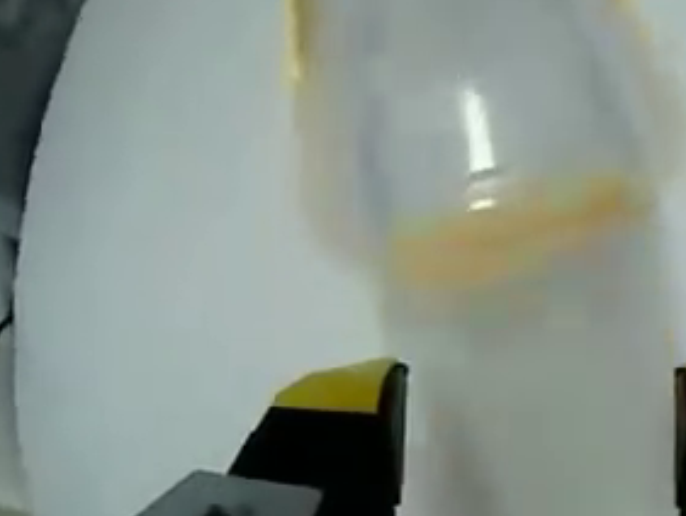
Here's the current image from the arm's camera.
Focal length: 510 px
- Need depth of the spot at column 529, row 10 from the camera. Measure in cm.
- Its depth is about 21 centimeters.
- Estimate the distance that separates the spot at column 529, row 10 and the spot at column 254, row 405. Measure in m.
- ~0.22 meters
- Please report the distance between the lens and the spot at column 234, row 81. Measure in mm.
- The depth is 262 millimeters.
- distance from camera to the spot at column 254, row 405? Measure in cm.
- Somewhere near 21 centimeters.
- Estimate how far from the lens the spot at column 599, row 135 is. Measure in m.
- It's 0.18 meters away.
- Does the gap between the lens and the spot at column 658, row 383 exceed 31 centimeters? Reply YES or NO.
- NO
